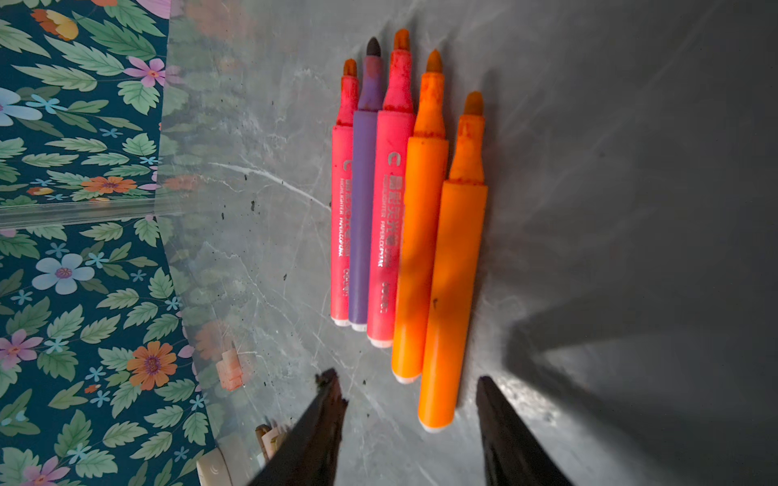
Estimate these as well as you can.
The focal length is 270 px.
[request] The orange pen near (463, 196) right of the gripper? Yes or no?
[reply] yes
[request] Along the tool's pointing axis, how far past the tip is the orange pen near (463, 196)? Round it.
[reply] The orange pen near (463, 196): 2 centimetres.
